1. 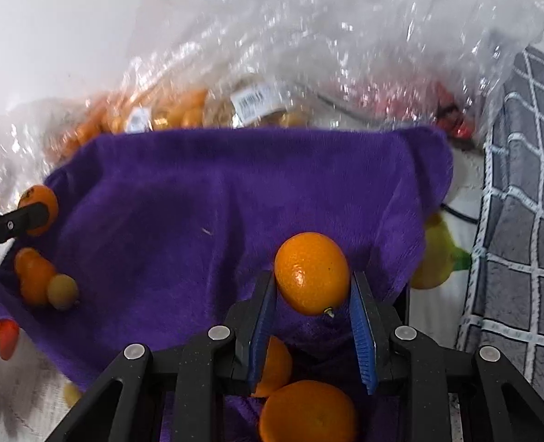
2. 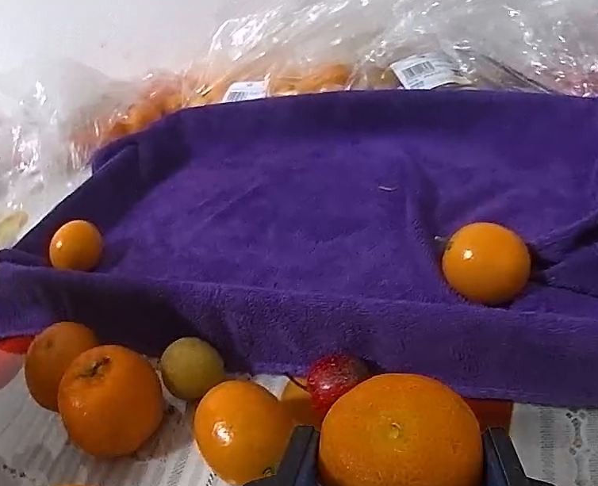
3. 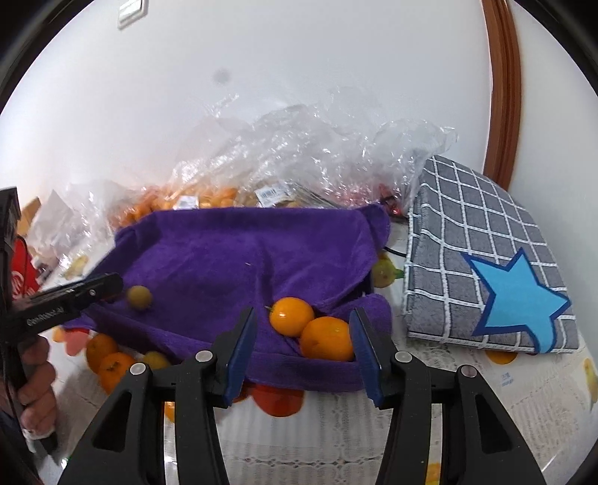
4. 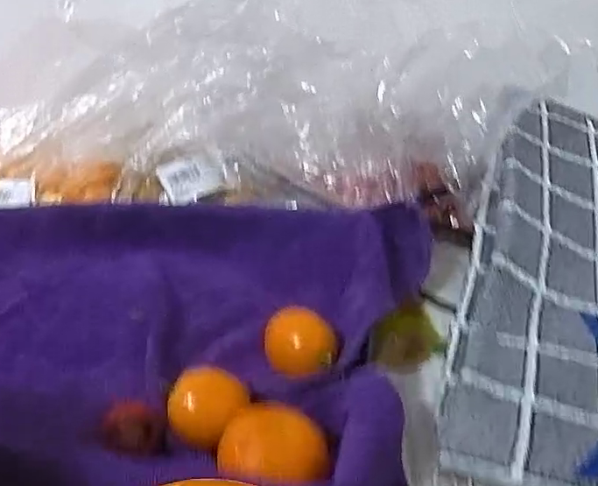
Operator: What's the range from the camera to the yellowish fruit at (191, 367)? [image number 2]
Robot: approx. 17.5cm
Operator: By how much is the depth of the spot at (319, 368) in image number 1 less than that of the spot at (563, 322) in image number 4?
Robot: 14.6cm
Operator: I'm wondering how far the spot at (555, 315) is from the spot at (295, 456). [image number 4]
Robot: approx. 17.1cm
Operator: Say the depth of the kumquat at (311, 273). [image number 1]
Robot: approx. 10.7cm
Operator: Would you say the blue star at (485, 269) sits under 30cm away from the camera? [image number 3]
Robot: yes
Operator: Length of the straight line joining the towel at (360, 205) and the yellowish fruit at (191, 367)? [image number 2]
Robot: approx. 13.2cm
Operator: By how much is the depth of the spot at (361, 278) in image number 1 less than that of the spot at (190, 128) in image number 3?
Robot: 27.5cm
